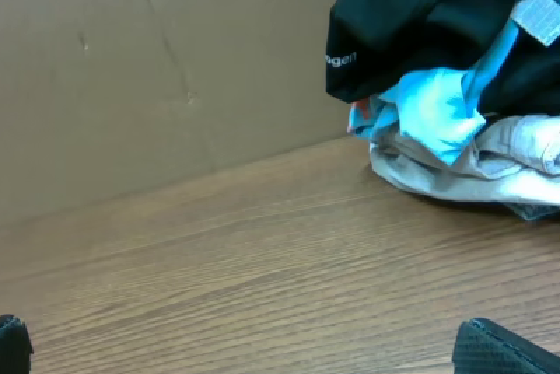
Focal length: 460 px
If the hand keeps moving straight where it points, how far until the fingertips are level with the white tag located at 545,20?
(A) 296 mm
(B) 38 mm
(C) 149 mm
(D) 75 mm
(A) 296 mm
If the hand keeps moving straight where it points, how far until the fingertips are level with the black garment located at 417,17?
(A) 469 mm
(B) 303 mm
(B) 303 mm
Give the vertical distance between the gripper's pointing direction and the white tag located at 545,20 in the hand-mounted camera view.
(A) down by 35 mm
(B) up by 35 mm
(B) up by 35 mm
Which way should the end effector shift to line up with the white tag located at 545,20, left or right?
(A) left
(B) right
(B) right
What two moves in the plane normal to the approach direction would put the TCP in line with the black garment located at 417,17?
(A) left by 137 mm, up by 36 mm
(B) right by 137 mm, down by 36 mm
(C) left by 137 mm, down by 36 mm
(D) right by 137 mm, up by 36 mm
(D) right by 137 mm, up by 36 mm
